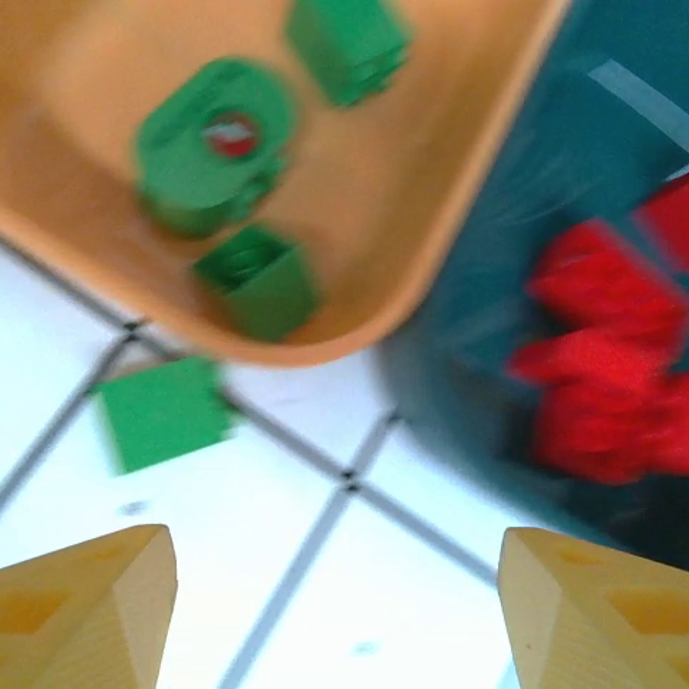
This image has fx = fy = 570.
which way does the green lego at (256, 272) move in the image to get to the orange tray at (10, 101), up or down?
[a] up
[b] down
[a]
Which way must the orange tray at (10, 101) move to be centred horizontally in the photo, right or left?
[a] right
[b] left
[a]
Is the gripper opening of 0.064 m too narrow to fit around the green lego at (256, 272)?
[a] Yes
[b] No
[b]
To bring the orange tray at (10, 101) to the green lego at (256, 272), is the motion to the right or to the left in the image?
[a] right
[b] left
[a]
